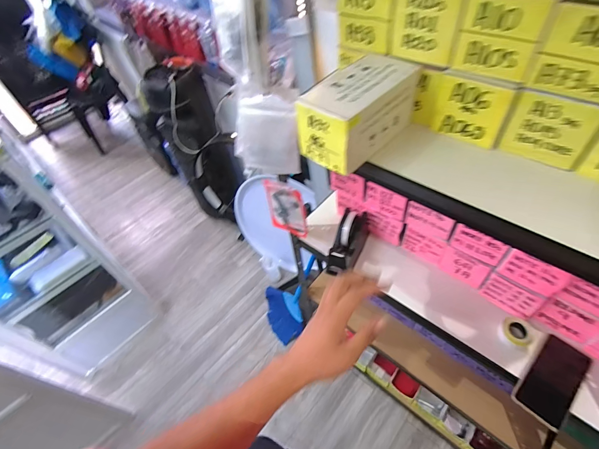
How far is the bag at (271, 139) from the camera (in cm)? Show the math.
Edges: (267, 93), (267, 174)
Real size ~ 15.0 cm
Size in pixels = 174 - 93 = 81 px
Focal length ~ 320 px
Depth = focal length * real size / size in pixels = 320 * 15.0 / 81 = 59.3 cm
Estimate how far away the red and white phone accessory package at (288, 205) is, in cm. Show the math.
Edges: (265, 180), (305, 237)
Real size ~ 16.8 cm
Size in pixels = sqrt((305 - 265)**2 + (237 - 180)**2) = 70 px
Depth = focal length * real size / size in pixels = 320 * 16.8 / 70 = 76.8 cm
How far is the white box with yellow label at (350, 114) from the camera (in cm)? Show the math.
Edges: (305, 157), (416, 64)
Real size ~ 22.3 cm
Size in pixels = sqrt((416 - 305)**2 + (157 - 64)**2) = 145 px
Depth = focal length * real size / size in pixels = 320 * 22.3 / 145 = 49.2 cm
